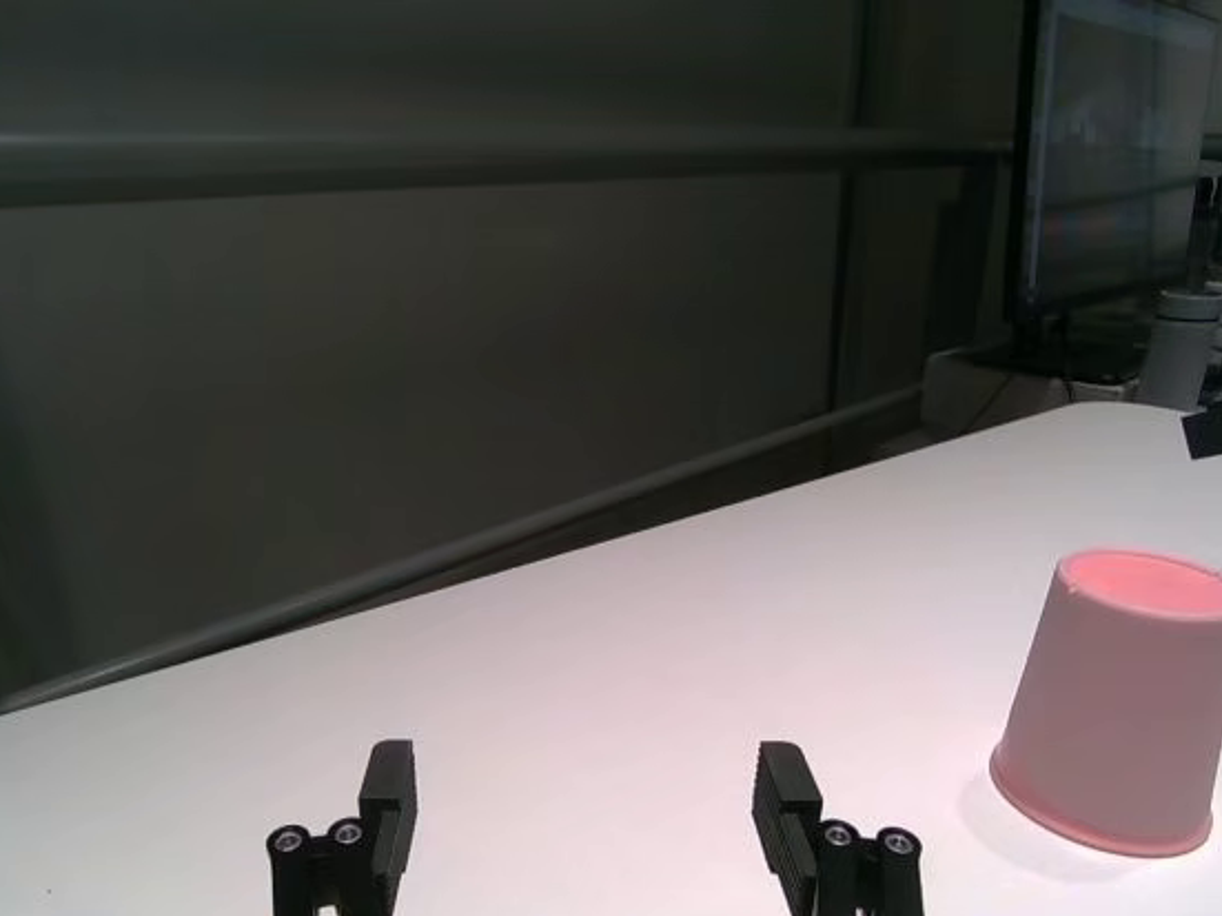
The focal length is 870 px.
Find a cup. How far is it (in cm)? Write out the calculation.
Pixel: (1107, 752)
Endpoints: (1092, 846), (1141, 552)
Apparent span = sqrt((1141 - 1092)^2 + (846 - 552)^2) = 298 px
True span ≈ 9.7 cm
Depth = focal length * true span / apparent span = 870 * 9.7 / 298 = 28.3 cm
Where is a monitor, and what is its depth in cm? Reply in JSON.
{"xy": [1116, 72], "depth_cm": 106.7}
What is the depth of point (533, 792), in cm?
31.6
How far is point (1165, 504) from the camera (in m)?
0.559
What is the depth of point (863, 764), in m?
0.325
